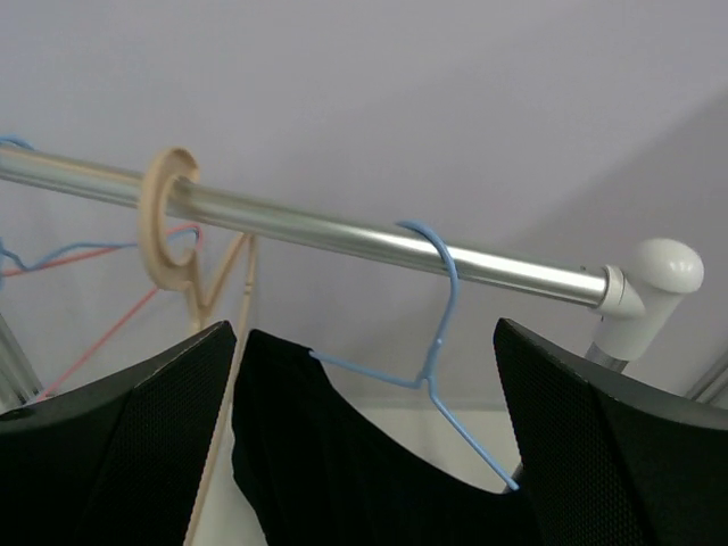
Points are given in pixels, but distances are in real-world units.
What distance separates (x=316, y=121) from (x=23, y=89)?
0.288m

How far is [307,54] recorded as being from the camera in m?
0.427

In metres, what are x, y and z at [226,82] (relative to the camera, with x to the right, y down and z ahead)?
(-0.140, -0.193, 0.439)

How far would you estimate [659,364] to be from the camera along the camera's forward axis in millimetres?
780

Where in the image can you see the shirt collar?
(330, 456)

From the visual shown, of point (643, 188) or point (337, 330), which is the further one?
point (337, 330)

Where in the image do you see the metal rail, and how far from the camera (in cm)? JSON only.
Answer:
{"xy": [341, 234], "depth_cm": 21.9}

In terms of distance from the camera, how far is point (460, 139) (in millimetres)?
492

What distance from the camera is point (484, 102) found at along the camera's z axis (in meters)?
0.467

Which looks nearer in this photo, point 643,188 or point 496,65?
point 496,65

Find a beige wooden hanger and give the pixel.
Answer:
[150, 228]

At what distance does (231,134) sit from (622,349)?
417 millimetres

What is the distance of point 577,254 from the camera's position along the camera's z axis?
606 millimetres

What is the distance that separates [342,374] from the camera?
0.745 metres

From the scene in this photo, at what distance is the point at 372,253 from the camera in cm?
21.9

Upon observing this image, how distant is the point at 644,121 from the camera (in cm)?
49.3

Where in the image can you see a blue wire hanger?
(438, 342)

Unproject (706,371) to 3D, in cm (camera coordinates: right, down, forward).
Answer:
(62.0, 17.3, 80.4)

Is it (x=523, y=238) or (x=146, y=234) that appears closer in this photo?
(x=146, y=234)

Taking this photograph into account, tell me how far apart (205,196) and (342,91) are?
10.69 inches

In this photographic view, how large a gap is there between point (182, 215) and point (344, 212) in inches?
12.49
